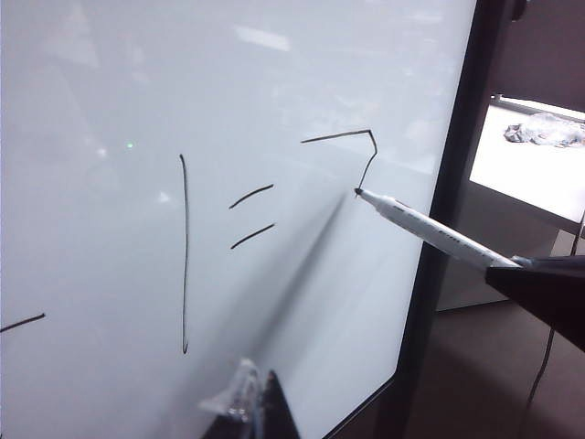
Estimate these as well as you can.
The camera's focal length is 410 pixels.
* **range to the marker pen @ 430,233 from gripper tips:** 0.202 meters
